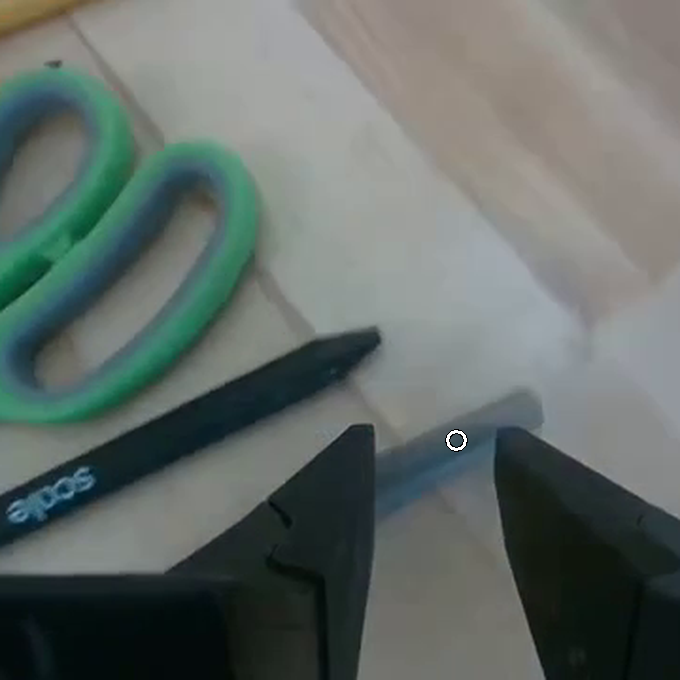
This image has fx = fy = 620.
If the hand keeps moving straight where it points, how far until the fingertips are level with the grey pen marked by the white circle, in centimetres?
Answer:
1.3 cm
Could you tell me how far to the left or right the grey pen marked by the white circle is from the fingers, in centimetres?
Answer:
0.5 cm right
